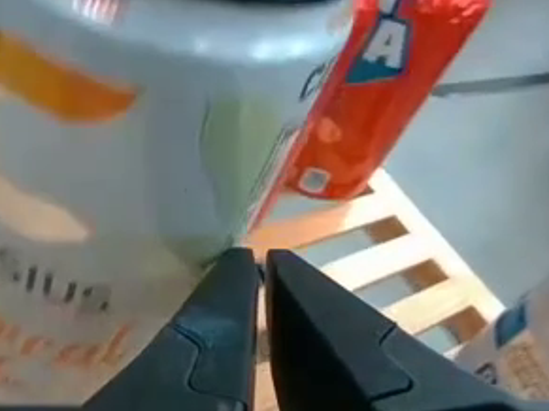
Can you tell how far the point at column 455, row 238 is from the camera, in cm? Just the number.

197

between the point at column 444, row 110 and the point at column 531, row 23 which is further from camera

point at column 531, row 23

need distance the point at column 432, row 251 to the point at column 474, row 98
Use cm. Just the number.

250

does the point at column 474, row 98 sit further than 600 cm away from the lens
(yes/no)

no

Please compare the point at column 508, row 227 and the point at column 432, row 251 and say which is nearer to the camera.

point at column 432, row 251

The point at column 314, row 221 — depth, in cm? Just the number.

28

